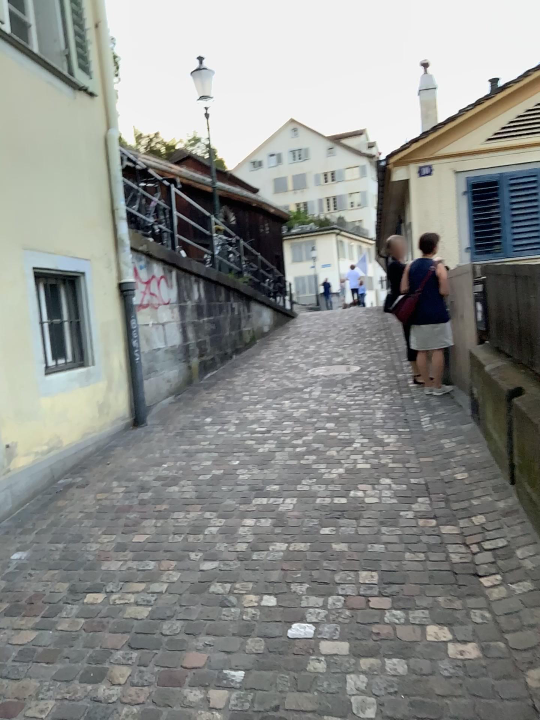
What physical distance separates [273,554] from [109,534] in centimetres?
100

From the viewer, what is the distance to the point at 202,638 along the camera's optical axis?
234cm

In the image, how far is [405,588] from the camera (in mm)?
2590

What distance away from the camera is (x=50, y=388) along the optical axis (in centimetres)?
447

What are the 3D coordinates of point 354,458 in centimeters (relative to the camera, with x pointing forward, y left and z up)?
(439, -63, -78)

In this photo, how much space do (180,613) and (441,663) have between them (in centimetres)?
107

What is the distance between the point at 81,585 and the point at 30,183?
3.01 meters

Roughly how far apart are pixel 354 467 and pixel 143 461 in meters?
1.68

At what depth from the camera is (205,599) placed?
2.62 meters

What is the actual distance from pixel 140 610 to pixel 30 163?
341 centimetres

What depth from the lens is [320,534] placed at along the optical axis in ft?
10.5

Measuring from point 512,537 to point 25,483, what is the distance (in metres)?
3.09

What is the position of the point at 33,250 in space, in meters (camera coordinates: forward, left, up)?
(4.43, 1.74, 0.75)

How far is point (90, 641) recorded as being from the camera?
7.77 ft

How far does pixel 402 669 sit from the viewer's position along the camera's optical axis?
2074mm

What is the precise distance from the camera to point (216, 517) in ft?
11.5

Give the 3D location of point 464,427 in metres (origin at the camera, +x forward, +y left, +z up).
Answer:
(4.78, -1.56, -0.60)

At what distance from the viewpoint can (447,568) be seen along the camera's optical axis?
2.71m
